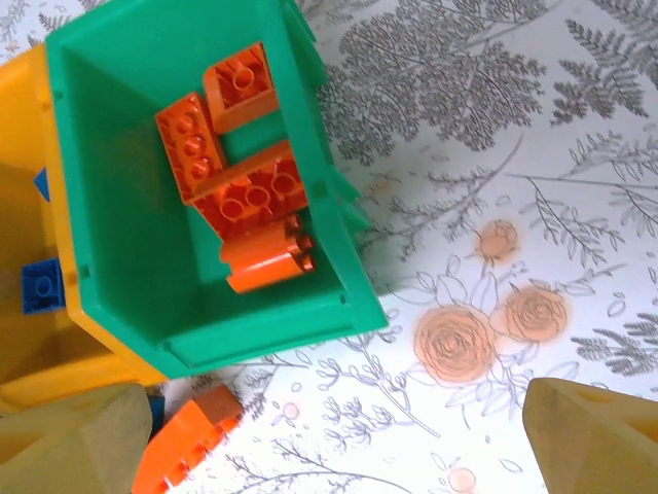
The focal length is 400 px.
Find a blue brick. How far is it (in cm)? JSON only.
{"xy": [39, 277], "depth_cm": 25.7}
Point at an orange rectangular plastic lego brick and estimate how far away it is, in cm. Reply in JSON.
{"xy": [195, 153], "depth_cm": 23.6}
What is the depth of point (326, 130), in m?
0.23
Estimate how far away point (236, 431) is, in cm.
23.3
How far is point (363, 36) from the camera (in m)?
0.23
